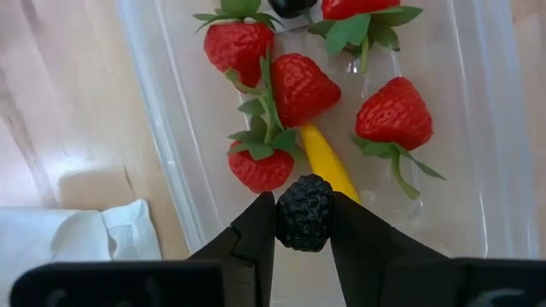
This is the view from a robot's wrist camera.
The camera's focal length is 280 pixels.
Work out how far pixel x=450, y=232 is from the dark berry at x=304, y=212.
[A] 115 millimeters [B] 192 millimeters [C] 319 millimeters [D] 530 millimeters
[A] 115 millimeters
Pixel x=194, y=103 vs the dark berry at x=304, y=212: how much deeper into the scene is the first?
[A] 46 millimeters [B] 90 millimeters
[B] 90 millimeters
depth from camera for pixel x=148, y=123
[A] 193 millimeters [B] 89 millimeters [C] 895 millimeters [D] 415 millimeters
[A] 193 millimeters
